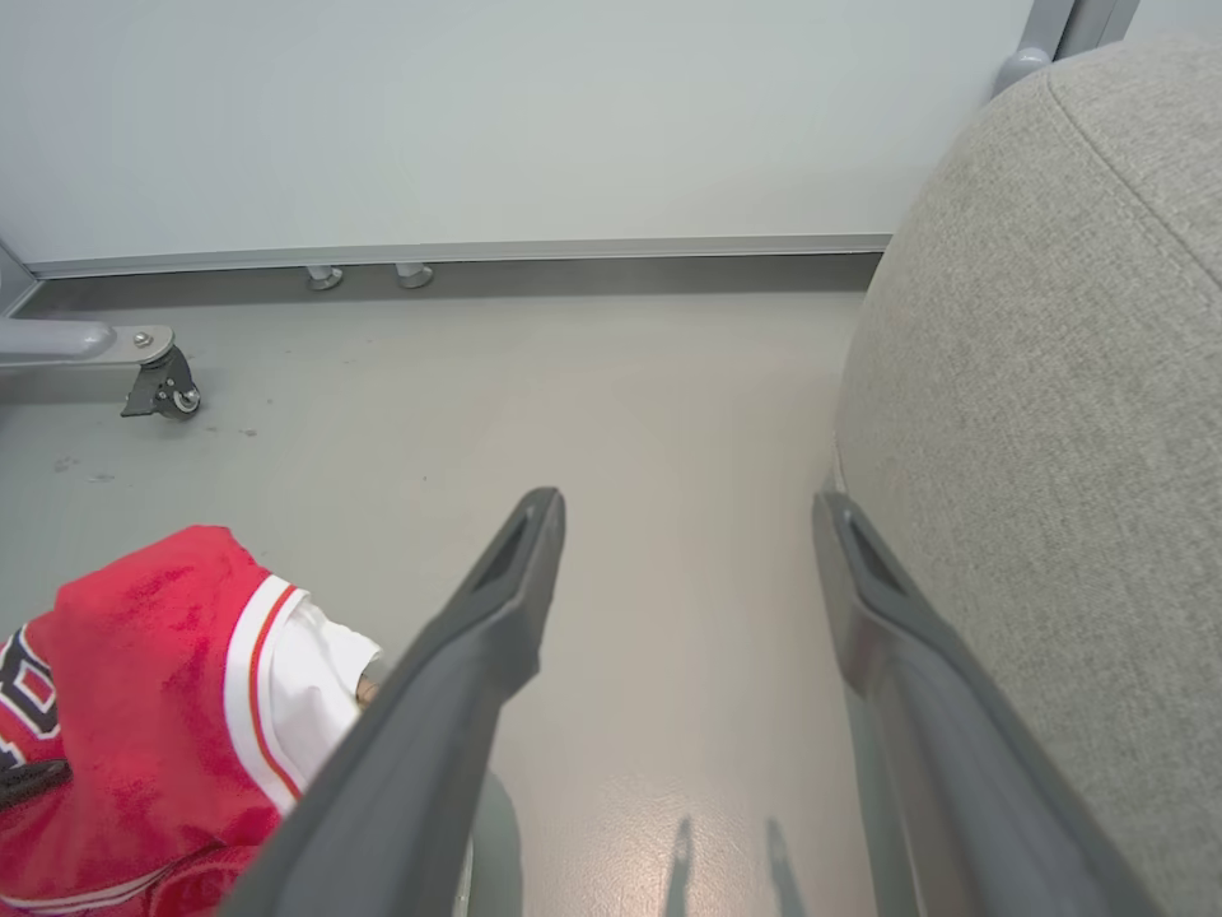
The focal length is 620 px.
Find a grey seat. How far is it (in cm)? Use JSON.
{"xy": [1158, 422], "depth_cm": 15.0}
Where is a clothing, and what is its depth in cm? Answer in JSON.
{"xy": [175, 683], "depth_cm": 24.7}
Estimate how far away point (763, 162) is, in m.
0.534
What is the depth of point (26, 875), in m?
0.231
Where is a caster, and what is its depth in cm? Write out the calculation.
Location: (163, 392)
Endpoints: (160, 414), (164, 353)
Apparent size = sqrt((164 - 160)**2 + (414 - 353)**2) = 61 px
Real size ~ 5.5 cm
Depth = focal length * real size / apparent size = 620 * 5.5 / 61 = 55.9 cm
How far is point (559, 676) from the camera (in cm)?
42.3
